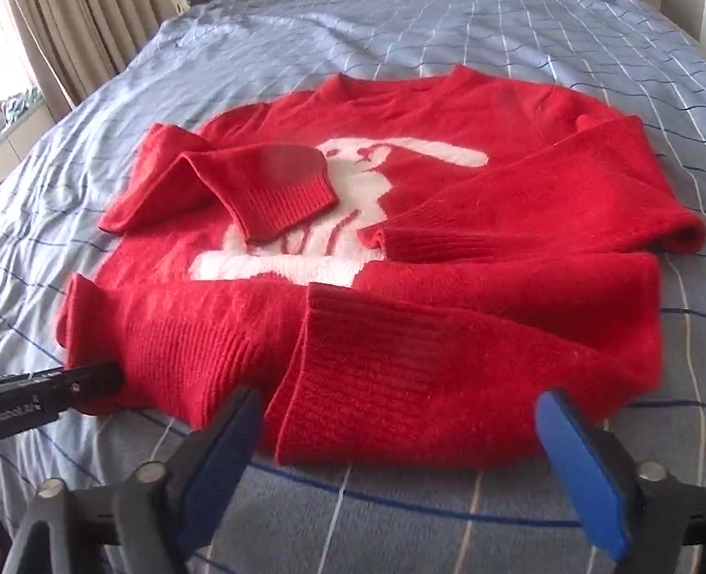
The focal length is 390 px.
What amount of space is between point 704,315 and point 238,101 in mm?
491

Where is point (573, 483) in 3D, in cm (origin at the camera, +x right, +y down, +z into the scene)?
(5.2, 4.9, 7.6)

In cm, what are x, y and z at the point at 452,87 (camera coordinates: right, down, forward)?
(8.8, -18.6, 32.2)

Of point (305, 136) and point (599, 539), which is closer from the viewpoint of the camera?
point (599, 539)

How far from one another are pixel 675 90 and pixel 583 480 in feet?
1.386

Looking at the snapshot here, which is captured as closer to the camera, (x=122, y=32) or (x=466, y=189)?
(x=466, y=189)

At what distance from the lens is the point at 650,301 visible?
0.409 ft

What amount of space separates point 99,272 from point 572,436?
12.35 inches

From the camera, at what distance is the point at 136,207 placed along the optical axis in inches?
10.67

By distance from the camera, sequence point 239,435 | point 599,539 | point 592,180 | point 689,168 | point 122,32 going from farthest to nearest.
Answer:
1. point 122,32
2. point 689,168
3. point 592,180
4. point 239,435
5. point 599,539

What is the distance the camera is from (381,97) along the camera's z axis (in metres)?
0.343

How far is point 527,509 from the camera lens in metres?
0.116

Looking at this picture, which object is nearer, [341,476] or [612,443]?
[612,443]

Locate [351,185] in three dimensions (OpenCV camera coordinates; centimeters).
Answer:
(-0.2, -6.5, 24.8)

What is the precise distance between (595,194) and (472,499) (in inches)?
6.61

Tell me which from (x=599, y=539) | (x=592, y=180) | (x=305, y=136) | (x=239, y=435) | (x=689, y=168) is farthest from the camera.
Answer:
(x=305, y=136)

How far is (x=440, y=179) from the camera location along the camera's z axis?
0.237 meters

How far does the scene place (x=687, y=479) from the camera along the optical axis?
3.92 inches

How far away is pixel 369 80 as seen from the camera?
0.374m

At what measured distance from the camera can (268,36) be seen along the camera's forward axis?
0.670 m

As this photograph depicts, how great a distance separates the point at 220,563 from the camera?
0.129 m

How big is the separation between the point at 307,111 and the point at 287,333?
0.278m

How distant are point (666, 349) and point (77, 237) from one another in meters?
0.458
